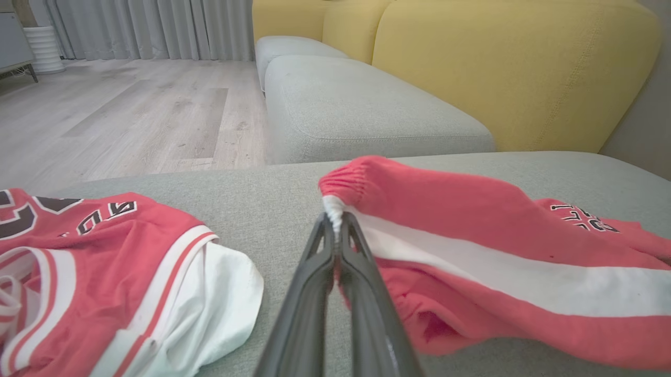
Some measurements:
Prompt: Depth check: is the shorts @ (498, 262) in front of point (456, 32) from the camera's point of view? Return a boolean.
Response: true

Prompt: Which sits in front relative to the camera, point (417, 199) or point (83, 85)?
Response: point (417, 199)

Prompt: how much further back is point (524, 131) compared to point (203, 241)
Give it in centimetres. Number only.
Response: 48.7

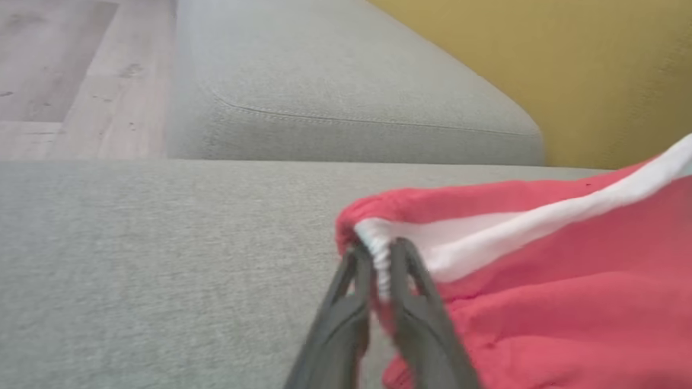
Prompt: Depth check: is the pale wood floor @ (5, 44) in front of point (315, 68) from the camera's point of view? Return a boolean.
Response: false

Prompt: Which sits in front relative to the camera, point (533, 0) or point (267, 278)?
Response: point (267, 278)

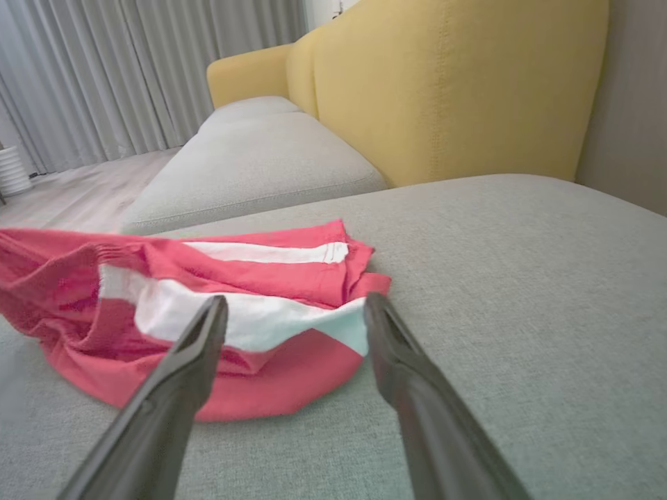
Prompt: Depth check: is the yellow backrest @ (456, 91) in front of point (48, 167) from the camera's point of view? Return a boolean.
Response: true

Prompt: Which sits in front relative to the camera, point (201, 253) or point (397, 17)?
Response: point (201, 253)

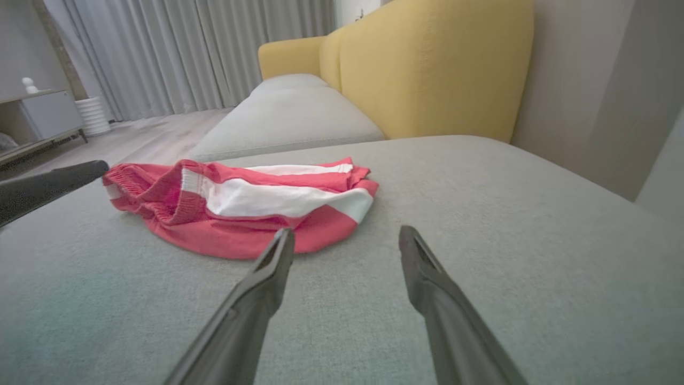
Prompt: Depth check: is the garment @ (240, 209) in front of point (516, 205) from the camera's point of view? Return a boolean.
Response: true

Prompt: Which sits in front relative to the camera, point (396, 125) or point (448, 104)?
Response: point (448, 104)

